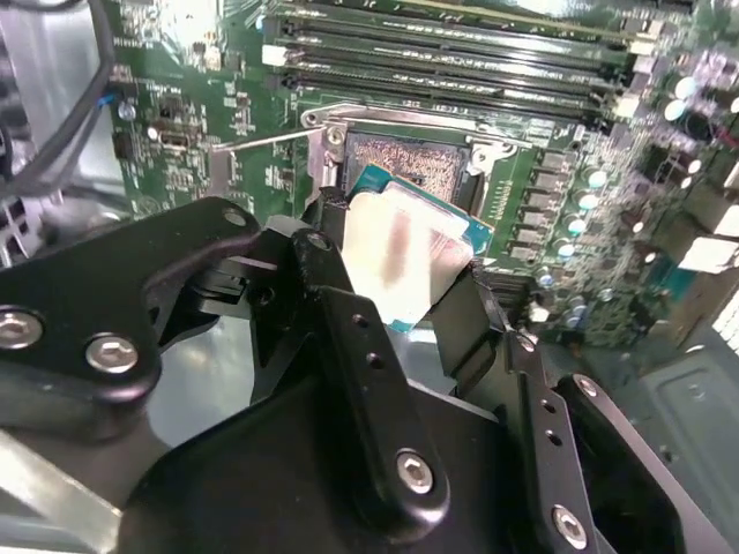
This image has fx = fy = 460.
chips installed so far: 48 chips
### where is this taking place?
inside an open computer case, over a motherboard

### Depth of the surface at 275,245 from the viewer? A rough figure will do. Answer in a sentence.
It's 11 centimeters away.

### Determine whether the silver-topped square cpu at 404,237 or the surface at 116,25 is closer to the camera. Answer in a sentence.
The closer one is the silver-topped square cpu at 404,237.

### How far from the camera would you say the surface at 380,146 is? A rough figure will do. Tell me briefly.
About 22 centimeters from the camera.

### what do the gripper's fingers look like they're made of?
they look like black metal or hard plastic held together with silver screws.

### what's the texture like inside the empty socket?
it's covered in lots of tiny speckled, coppery dots.

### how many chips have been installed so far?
48 chips have been installed so far.

